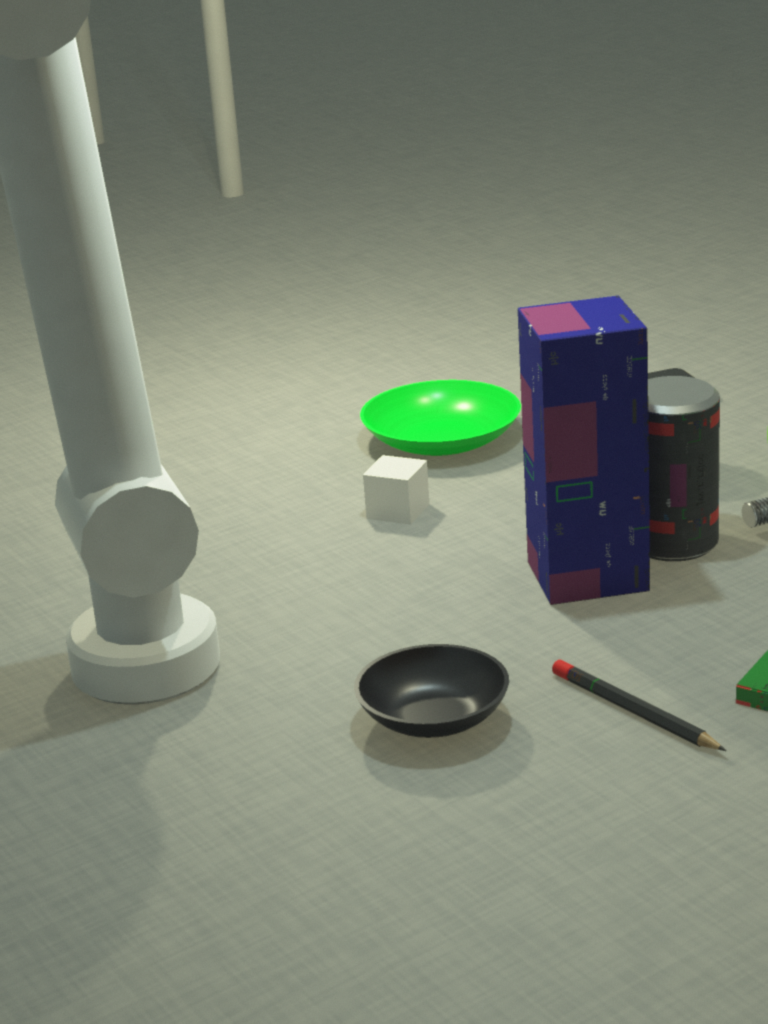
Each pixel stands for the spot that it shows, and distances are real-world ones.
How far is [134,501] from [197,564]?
0.24 meters

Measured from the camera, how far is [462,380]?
1.65 meters

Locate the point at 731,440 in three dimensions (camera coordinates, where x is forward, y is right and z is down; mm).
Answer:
(1564, 288, -59)

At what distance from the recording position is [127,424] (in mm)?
1183

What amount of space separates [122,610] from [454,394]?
50.3 cm

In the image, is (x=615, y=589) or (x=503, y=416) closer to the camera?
(x=615, y=589)

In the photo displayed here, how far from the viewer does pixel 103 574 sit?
1.20 m

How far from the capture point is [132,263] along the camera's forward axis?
2.12 meters

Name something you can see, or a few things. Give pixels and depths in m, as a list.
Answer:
- cube (396, 489): 1.453 m
- bowl (440, 416): 1.639 m

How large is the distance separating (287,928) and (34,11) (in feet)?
1.72

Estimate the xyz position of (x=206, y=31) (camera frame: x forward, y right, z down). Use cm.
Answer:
(225.4, -21.2, -57.3)

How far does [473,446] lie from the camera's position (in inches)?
61.05

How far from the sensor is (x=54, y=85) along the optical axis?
108.6cm

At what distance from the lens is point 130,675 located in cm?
123.0

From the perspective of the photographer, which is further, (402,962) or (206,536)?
(206,536)

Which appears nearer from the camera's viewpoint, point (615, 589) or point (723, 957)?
point (723, 957)

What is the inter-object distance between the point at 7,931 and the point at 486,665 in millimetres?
353

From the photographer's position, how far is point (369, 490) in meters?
1.46
